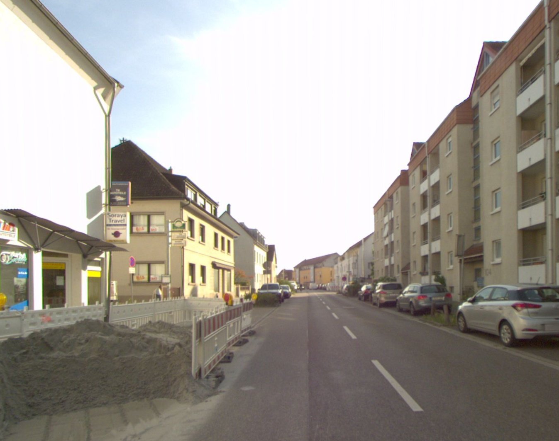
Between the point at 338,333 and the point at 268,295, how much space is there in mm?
14662

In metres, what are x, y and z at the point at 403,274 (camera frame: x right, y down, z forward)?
(13.71, 5.93, 39.81)

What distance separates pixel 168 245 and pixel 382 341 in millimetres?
15305

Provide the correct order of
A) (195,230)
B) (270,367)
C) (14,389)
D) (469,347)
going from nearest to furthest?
(14,389)
(270,367)
(469,347)
(195,230)

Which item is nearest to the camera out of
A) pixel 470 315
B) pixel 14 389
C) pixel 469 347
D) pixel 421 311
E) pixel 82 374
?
pixel 14 389

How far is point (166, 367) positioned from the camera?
18.6 ft

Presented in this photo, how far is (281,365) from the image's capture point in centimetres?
747

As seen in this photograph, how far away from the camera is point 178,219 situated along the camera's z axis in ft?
83.6

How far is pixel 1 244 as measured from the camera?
33.6 ft

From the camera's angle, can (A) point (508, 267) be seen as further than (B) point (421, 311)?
Yes

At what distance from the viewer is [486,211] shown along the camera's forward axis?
68.8ft

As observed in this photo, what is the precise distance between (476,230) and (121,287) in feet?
77.8

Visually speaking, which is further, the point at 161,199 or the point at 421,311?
the point at 161,199

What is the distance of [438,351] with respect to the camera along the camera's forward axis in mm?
8312

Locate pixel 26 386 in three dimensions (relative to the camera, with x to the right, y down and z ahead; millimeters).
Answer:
(-3188, 2118, 4816)

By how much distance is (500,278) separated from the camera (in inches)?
744

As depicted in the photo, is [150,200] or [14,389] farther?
[150,200]

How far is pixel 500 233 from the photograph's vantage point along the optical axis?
19222 millimetres

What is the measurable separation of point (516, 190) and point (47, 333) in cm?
1964

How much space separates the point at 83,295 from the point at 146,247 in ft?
39.3

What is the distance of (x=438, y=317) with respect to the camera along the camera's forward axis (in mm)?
14419

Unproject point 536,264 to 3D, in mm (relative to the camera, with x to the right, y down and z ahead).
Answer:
(11602, 1921, 15896)

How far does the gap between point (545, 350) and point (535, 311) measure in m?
1.14
